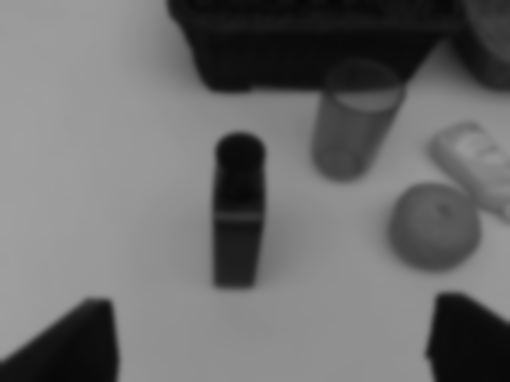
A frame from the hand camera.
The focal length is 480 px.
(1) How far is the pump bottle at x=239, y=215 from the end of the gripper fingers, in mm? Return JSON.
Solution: {"value_mm": 174}
